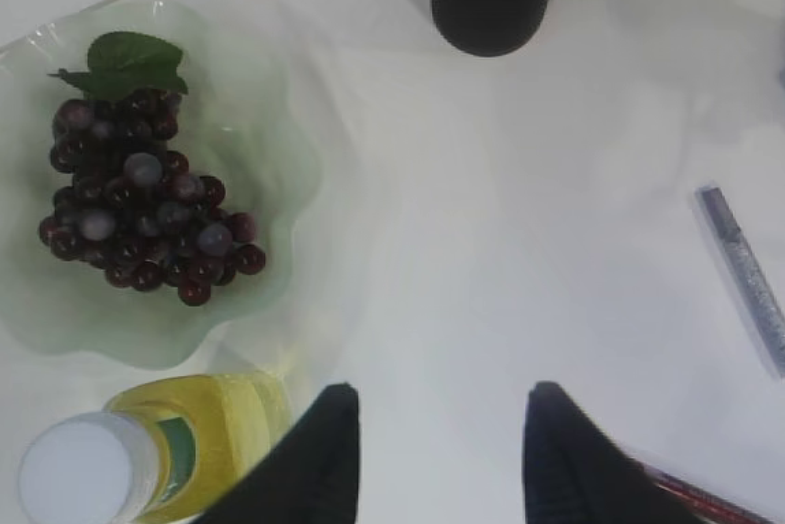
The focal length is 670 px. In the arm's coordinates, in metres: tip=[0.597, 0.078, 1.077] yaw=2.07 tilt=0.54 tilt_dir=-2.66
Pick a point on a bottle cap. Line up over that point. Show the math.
Bottle cap: at (90, 472)
Spot straight below the gripper: (431, 386)
Offset right in the image ≈ -0.113 m
Offset up in the image ≈ -0.023 m
Image right, in the arm's axes = (cos(yaw), sin(yaw)) = (cos(2.07), sin(2.07)) = (-0.479, 0.878)
Image up, in the arm's axes = (-sin(yaw), cos(yaw)) = (-0.878, -0.479)
Move = offset right × image right + offset up × image up = -0.113 × (-0.479, 0.878) + (-0.023) × (-0.878, -0.479) = (0.074, -0.088) m
Target = tip + move = (0.597, 0.078) + (0.074, -0.088) = (0.671, -0.010) m
Length of the move = √(0.074² + (-0.088)²) = 0.115 m
Lined up already (within 0.02 m)? 0.115 ≥ 0.02, so no
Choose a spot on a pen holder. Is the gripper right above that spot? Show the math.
Pen holder: at (488, 8)
Spot straight below the gripper: (431, 386)
Offset right in the image ≈ 0.033 m
Offset up in the image ≈ 0.227 m
Image right, in the arm's axes = (cos(yaw), sin(yaw)) = (cos(2.07), sin(2.07)) = (-0.479, 0.878)
Image up, in the arm's axes = (-sin(yaw), cos(yaw)) = (-0.878, -0.479)
Move = offset right × image right + offset up × image up = 0.033 × (-0.479, 0.878) + 0.227 × (-0.878, -0.479) = (-0.215, -0.080) m
Target = tip + move = (0.597, 0.078) + (-0.215, -0.080) = (0.382, -0.002) m
Length of the move = √((-0.215)² + (-0.080)²) = 0.229 m
Lined up (within 0.02 m)? 0.229 ≥ 0.02, so no
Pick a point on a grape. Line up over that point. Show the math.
Grape: at (142, 166)
Spot straight below the gripper: (431, 386)
Offset right in the image ≈ -0.156 m
Offset up in the image ≈ 0.118 m
Image right, in the arm's axes = (cos(yaw), sin(yaw)) = (cos(2.07), sin(2.07)) = (-0.479, 0.878)
Image up, in the arm's axes = (-sin(yaw), cos(yaw)) = (-0.878, -0.479)
Move = offset right × image right + offset up × image up = -0.156 × (-0.479, 0.878) + 0.118 × (-0.878, -0.479) = (-0.029, -0.193) m
Target = tip + move = (0.597, 0.078) + (-0.029, -0.193) = (0.568, -0.115) m
Length of the move = √((-0.029)² + (-0.193)²) = 0.195 m
Lined up already (within 0.02 m)? 0.195 ≥ 0.02, so no
